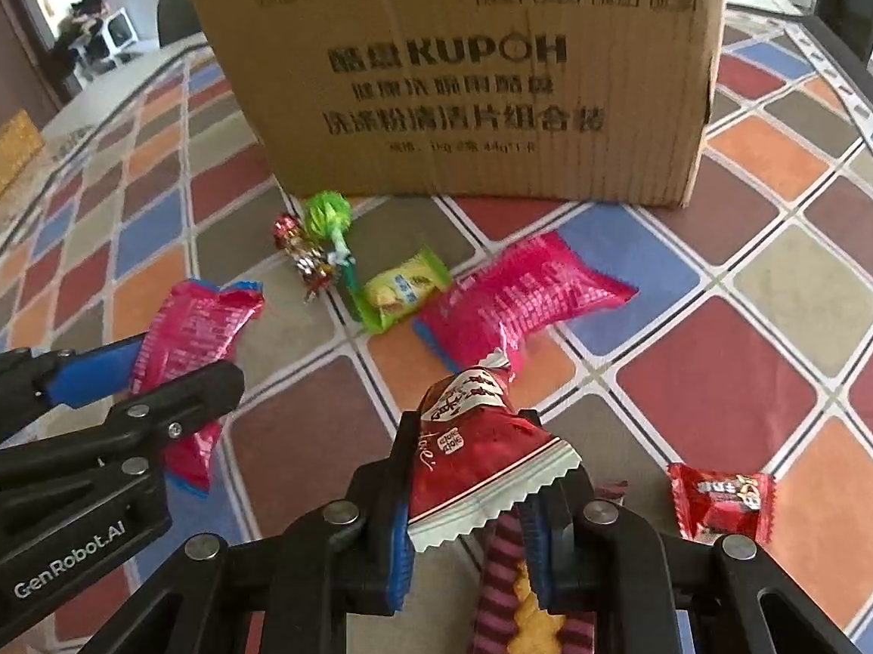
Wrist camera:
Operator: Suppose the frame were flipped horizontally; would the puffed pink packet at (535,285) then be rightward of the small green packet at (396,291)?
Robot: no
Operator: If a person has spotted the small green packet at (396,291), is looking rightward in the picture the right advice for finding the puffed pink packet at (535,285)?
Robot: yes
